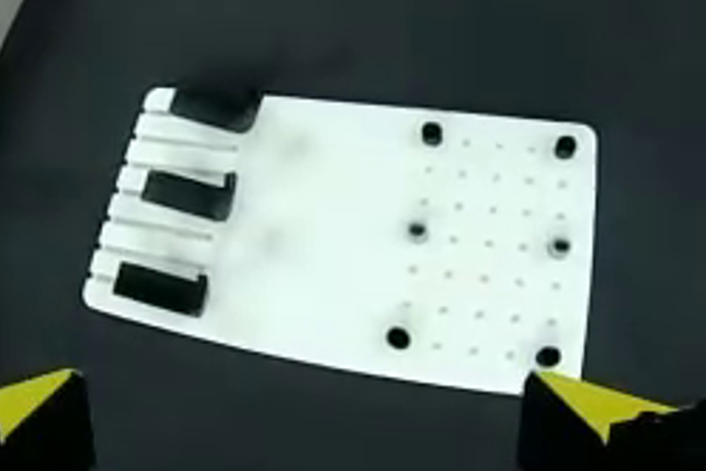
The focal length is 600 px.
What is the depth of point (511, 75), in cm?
36.4
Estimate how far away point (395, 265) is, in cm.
32.6
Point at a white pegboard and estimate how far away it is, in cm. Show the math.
Pixel: (370, 239)
Endpoints: (330, 368), (355, 105)
Size in the image = √((355 - 330)² + (368 - 105)²) = 264 px
True size ≈ 15.8 cm
Depth = focal length · true size / size in the image = 600 · 15.8 / 264 = 35.9 cm
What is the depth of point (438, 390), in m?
0.30
